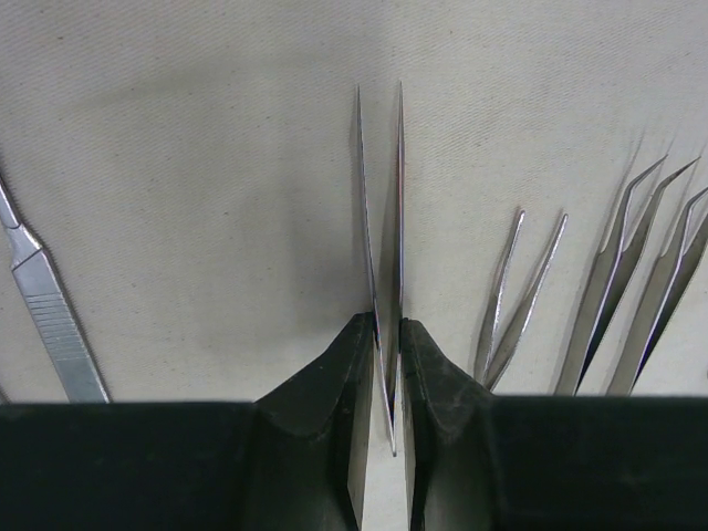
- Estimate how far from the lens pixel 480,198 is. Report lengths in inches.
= 5.2
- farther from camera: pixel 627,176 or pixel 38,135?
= pixel 627,176
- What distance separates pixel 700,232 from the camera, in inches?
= 6.0
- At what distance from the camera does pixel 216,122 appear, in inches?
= 4.4
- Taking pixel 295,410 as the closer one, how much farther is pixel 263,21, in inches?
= 1.0
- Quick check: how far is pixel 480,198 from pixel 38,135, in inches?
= 4.2
